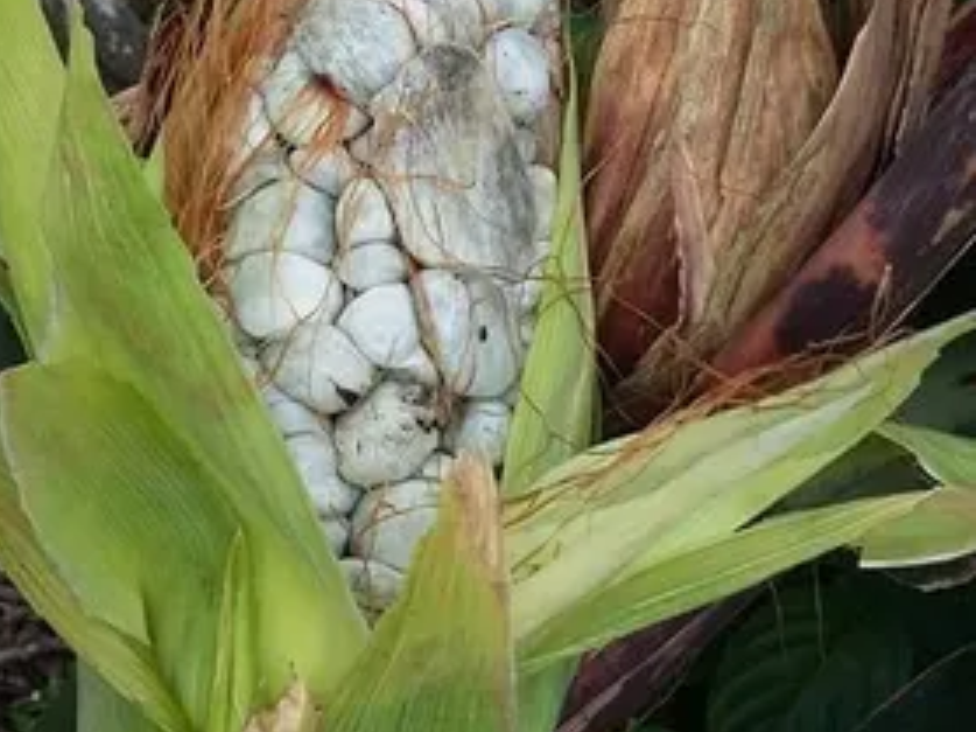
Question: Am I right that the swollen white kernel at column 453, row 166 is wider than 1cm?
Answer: yes

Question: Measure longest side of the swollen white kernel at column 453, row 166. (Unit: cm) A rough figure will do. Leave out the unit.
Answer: 5

